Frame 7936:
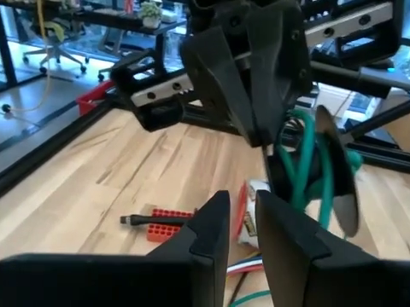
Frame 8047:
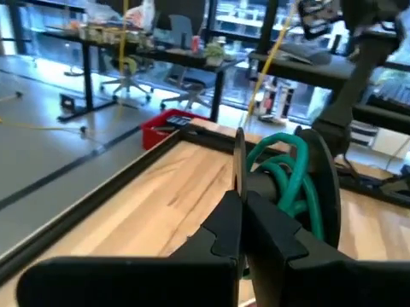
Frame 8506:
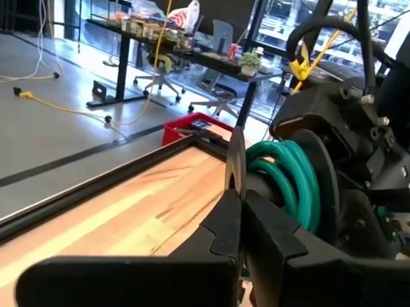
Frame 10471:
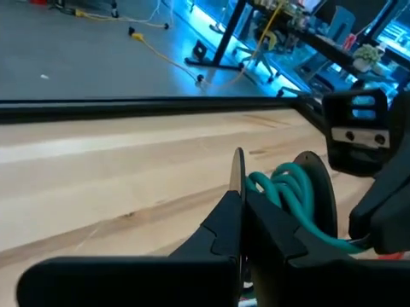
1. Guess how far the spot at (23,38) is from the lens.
199.9 centimeters
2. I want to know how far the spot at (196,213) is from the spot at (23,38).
231.7 centimeters
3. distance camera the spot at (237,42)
370.6 centimeters
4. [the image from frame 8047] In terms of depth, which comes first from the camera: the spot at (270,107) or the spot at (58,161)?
the spot at (58,161)
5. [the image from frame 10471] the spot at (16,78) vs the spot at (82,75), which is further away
the spot at (82,75)
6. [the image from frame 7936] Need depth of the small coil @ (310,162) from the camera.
12.0 centimeters
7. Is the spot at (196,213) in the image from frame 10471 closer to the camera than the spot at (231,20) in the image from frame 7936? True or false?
false
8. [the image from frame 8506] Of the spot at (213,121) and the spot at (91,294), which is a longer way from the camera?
the spot at (213,121)
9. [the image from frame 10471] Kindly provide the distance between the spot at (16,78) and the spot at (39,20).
98.5 centimeters
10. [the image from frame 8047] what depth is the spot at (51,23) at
381.2 centimeters
